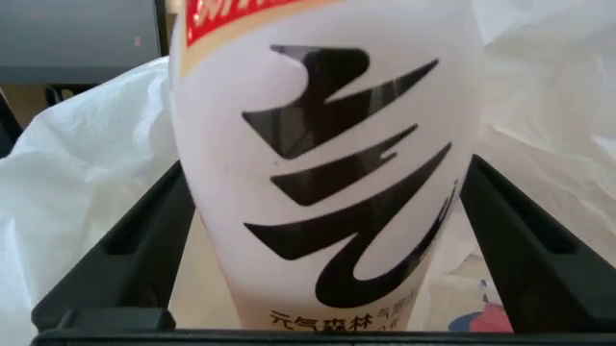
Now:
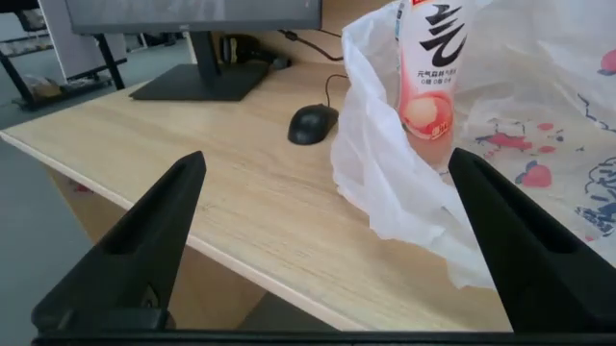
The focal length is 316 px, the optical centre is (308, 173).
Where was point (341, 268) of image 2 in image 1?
out of view
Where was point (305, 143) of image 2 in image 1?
out of view
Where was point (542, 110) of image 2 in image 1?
hidden
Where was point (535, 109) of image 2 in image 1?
hidden
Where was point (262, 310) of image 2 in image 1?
out of view
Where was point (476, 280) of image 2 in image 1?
out of view
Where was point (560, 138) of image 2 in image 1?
out of view
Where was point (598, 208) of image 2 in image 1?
out of view
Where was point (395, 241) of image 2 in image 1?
out of view
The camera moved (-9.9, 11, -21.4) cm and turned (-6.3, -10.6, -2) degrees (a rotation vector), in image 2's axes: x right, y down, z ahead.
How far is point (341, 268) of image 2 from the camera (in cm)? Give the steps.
In image 1: out of view, so can't triangulate
Depth by eye ~ 24.5 cm
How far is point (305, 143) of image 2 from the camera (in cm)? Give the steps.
In image 1: out of view, so can't triangulate
Depth by eye ~ 40.7 cm
